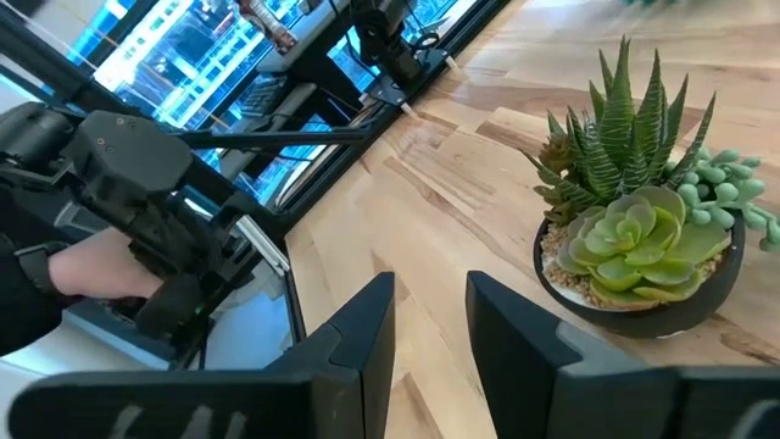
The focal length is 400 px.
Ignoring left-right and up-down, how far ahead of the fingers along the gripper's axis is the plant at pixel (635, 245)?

approx. 7.7 cm

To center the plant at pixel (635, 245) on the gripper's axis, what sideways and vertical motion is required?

right 10.4 cm and down 2.2 cm

